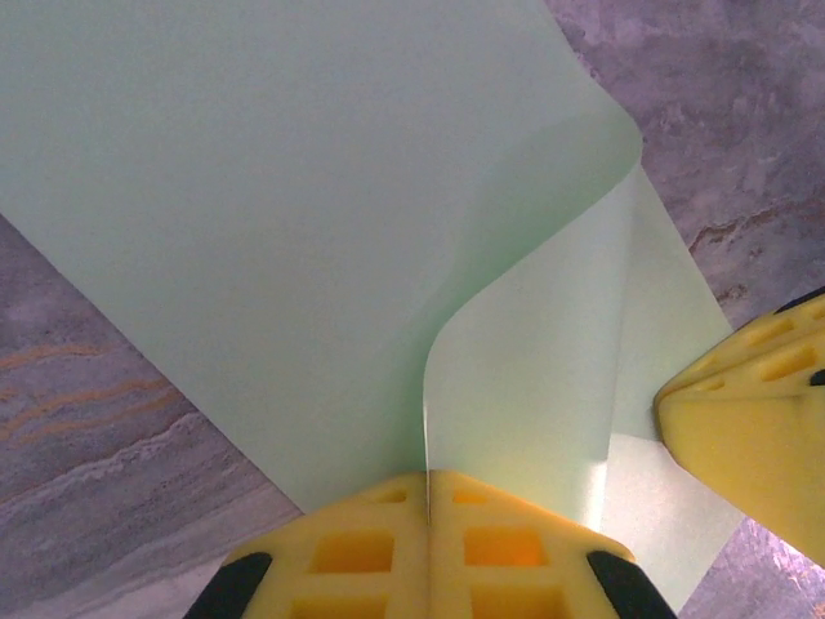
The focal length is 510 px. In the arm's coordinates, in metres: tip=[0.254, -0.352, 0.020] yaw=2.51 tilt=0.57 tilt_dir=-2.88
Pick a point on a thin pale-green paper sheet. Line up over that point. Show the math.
Thin pale-green paper sheet: at (299, 194)
Spot straight below the gripper: (418, 493)
Error right in the picture: about -0.022 m
Error up in the picture: about 0.054 m
Picture right, in the arm's axes = (cos(yaw), sin(yaw)) = (cos(2.51), sin(2.51)) = (-0.807, 0.590)
Picture up, in the arm's axes = (-sin(yaw), cos(yaw)) = (-0.590, -0.807)
Move = error right * picture right + error up * picture up = -0.022 * (-0.807, 0.590) + 0.054 * (-0.590, -0.807) = (-0.014, -0.057) m
Goal = tip + move = (0.254, -0.352) + (-0.014, -0.057) = (0.240, -0.409) m
Distance to move = sqrt((-0.014)^2 + (-0.057)^2) = 0.059 m
Lined up before the move (within 0.02 m)? 0.059 >= 0.02, so no
